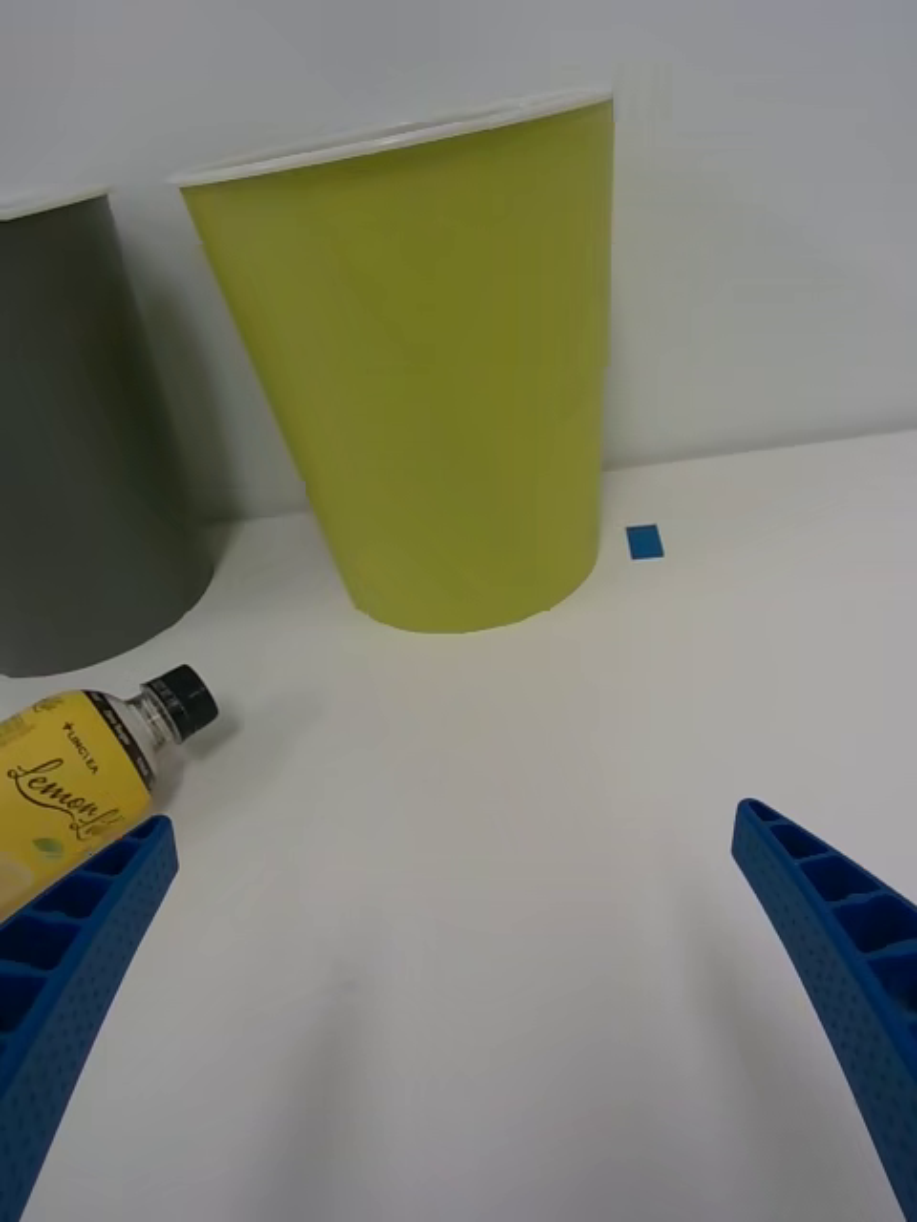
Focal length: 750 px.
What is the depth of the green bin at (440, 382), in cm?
34.2
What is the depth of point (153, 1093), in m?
0.236
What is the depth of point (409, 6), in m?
0.383
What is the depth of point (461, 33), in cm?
38.8
